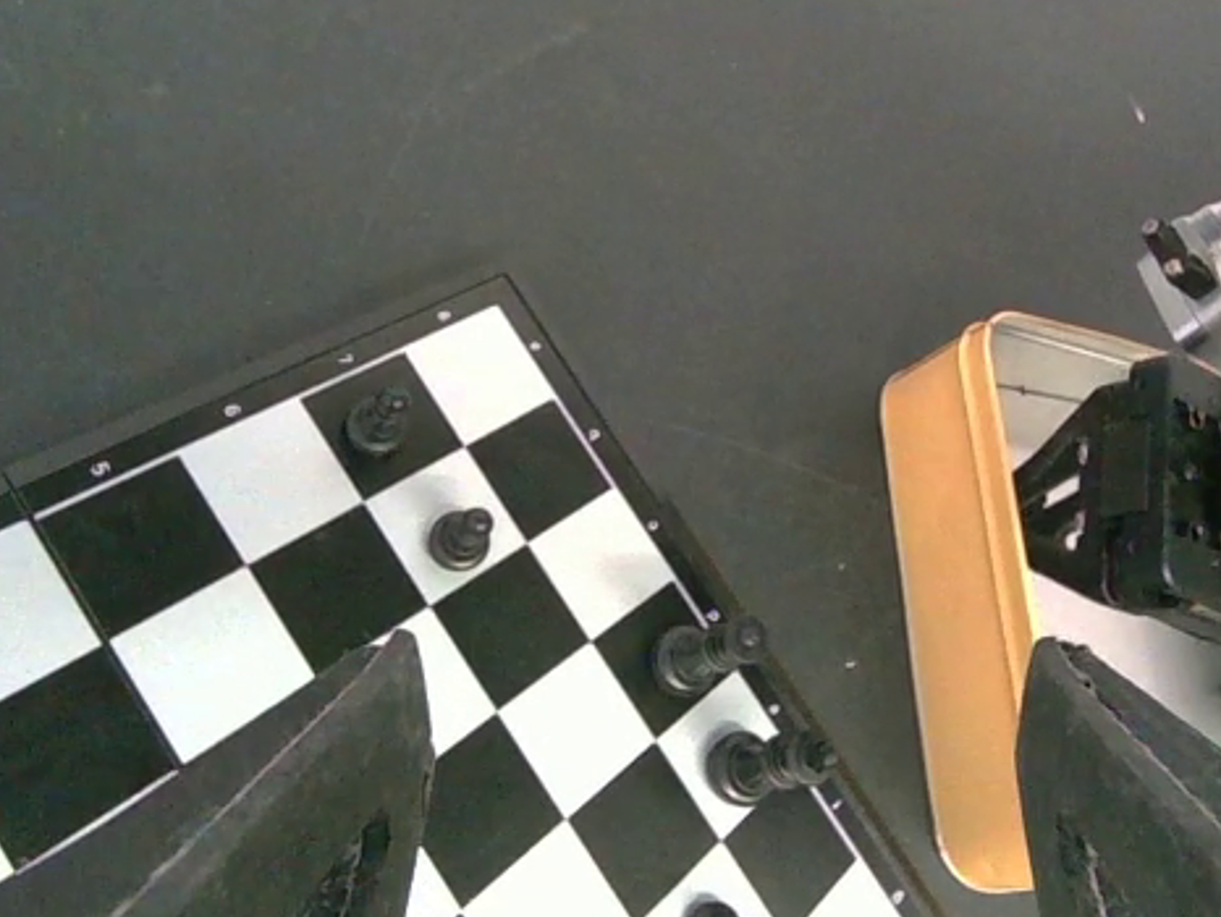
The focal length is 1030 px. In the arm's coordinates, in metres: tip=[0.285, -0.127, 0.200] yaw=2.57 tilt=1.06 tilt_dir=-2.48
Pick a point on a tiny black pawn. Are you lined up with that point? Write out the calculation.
Tiny black pawn: at (750, 768)
Spot straight below the gripper: (323, 838)
Error right in the image ≈ 0.101 m
Error up in the image ≈ 0.021 m
Image right, in the arm's axes = (cos(yaw), sin(yaw)) = (cos(2.57), sin(2.57)) = (-0.841, 0.541)
Image up, in the arm's axes = (-sin(yaw), cos(yaw)) = (-0.541, -0.841)
Move = error right × image right + error up × image up = 0.101 × (-0.841, 0.541) + 0.021 × (-0.541, -0.841) = (-0.096, 0.037) m
Target = tip + move = (0.285, -0.127) + (-0.096, 0.037) = (0.189, -0.090) m
Length of the move = √((-0.096)² + 0.037²) = 0.103 m
Lined up (within 0.02 m)? 0.103 ≥ 0.02, so no
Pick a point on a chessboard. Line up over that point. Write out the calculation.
Chessboard: at (103, 606)
Spot straight below the gripper: (323, 838)
Error right in the image ≈ -0.059 m
Error up in the image ≈ 0.043 m
Image right, in the arm's axes = (cos(yaw), sin(yaw)) = (cos(2.57), sin(2.57)) = (-0.841, 0.541)
Image up, in the arm's axes = (-sin(yaw), cos(yaw)) = (-0.541, -0.841)
Move = error right × image right + error up × image up = -0.059 × (-0.841, 0.541) + 0.043 × (-0.541, -0.841) = (0.026, -0.068) m
Target = tip + move = (0.285, -0.127) + (0.026, -0.068) = (0.311, -0.195) m
Length of the move = √(0.026² + (-0.068)²) = 0.073 m
Lined up before moving (within 0.02 m)? 0.073 ≥ 0.02, so no
